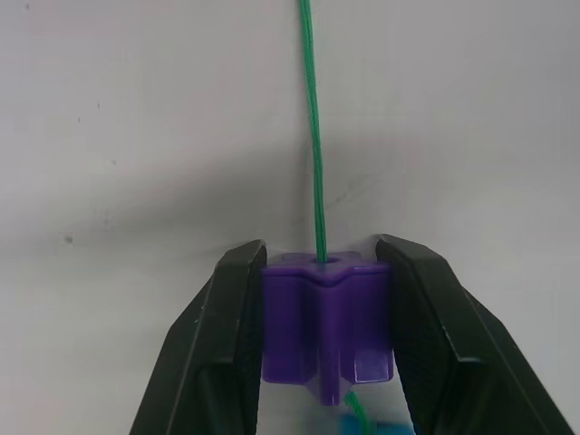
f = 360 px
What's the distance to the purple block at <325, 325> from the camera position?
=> About 3.1 in.
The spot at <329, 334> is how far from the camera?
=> About 3.1 in.
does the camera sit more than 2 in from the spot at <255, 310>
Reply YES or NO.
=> YES.
